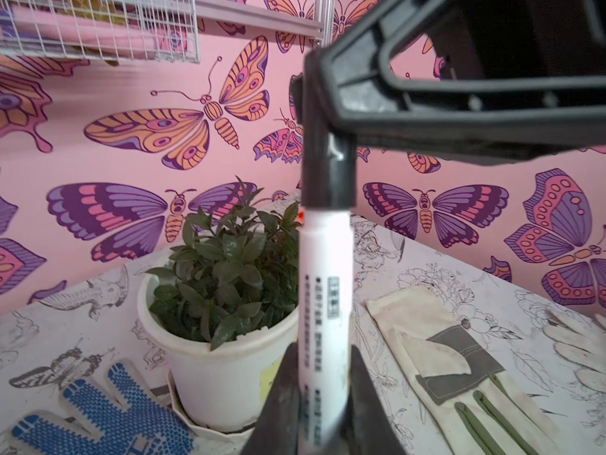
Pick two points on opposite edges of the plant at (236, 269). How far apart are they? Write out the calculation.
True size: about 12.2 cm
Opposite edges: (182, 229), (292, 310)
Apparent size = sqrt((292 - 182)^2 + (310 - 229)^2) = 137 px
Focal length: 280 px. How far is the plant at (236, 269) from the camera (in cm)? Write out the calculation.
Distance = focal length * true size / apparent size = 280 * 12.2 / 137 = 24.9 cm
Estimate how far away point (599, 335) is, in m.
0.439
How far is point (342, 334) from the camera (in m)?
0.069
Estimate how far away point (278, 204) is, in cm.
73.8
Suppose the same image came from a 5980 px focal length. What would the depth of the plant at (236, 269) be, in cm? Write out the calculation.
Distance = focal length * true size / apparent size = 5980 * 12.2 / 137 = 532.5 cm
